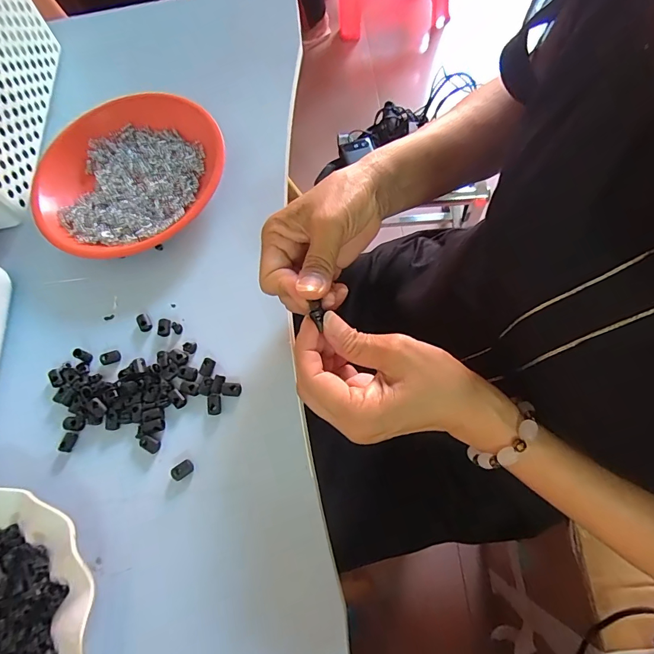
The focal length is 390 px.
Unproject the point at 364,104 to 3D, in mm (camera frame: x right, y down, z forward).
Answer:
(138, -829, 1455)

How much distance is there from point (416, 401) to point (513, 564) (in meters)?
0.623

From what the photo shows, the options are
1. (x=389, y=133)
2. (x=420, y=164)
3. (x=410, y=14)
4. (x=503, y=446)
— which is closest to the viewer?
(x=503, y=446)

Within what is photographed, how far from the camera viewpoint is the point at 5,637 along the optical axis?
0.255 meters

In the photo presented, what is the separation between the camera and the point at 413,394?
0.770 ft

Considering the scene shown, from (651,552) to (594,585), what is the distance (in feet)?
0.851

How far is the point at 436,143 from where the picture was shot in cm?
31.3

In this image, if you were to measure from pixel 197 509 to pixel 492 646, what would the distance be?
0.770 meters

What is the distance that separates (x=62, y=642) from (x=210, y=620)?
9.2cm

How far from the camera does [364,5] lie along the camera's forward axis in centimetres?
130.7

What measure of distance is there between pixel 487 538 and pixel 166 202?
536 millimetres

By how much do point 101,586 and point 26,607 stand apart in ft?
0.144

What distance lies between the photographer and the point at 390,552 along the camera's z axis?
19.03 inches

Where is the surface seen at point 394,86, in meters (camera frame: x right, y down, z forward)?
(0.252, -0.901, 1.462)

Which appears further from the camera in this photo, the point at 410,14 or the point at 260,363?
the point at 410,14

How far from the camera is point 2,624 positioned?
0.841 feet

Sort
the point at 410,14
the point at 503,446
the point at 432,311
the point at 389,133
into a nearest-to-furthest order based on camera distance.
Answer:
1. the point at 503,446
2. the point at 432,311
3. the point at 389,133
4. the point at 410,14

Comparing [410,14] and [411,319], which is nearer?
[411,319]

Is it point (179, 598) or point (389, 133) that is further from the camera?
point (389, 133)

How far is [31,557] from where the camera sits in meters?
0.274

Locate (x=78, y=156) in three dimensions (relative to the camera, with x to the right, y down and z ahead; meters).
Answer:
(-0.264, -0.181, 0.414)

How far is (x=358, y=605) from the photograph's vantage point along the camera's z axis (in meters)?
0.794

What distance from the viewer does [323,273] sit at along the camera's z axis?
26.0cm
